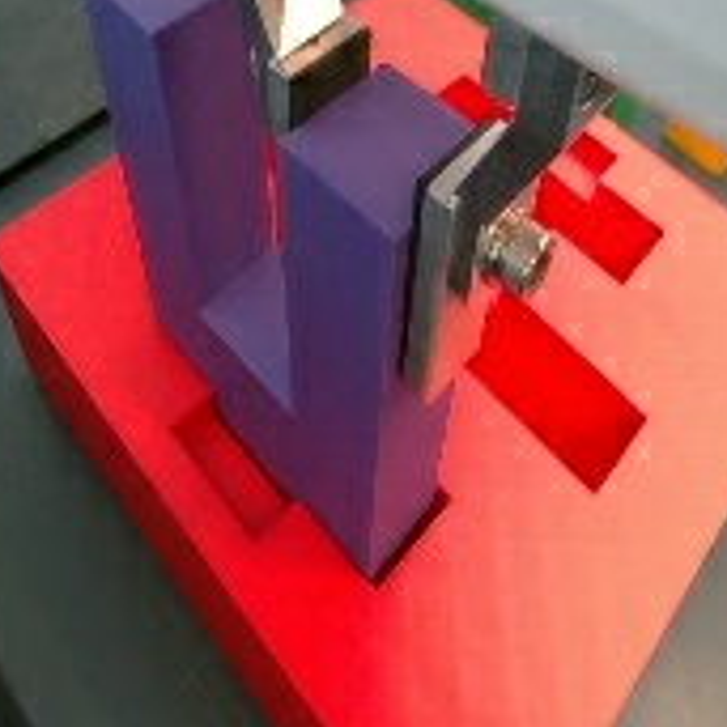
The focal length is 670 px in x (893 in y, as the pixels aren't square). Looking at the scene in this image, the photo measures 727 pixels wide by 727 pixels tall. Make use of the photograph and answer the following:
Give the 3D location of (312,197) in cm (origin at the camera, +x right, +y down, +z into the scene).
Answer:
(-1.0, -2.3, 12.8)

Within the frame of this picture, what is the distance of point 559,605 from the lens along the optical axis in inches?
7.35

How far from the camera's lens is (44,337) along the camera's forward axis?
22.0cm

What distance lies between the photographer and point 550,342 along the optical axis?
0.796 feet

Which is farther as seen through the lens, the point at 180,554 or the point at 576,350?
the point at 576,350

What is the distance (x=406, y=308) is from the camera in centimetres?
13.1

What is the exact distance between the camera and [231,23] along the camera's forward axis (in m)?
0.163

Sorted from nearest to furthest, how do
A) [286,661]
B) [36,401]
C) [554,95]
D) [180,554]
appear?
[554,95] < [286,661] < [180,554] < [36,401]

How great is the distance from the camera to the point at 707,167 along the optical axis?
1.249 ft

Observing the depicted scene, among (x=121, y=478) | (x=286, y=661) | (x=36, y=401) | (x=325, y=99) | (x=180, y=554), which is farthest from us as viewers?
(x=36, y=401)

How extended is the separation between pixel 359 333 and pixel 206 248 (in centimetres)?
6.9

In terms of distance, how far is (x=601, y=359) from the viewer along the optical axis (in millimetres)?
234

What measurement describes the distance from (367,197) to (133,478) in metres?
0.124

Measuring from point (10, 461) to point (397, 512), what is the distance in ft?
0.535

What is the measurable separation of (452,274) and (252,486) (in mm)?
125

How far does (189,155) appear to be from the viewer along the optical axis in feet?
0.552

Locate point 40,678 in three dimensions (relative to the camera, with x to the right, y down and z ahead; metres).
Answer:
(-0.108, 0.079, 0.211)

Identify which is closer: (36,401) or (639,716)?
(639,716)

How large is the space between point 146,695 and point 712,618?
20.5cm

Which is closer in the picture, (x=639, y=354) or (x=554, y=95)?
(x=554, y=95)

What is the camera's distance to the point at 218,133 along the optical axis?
6.83 inches

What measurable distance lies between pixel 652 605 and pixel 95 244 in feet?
0.666

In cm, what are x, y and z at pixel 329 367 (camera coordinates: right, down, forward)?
(-0.8, 0.1, 15.0)
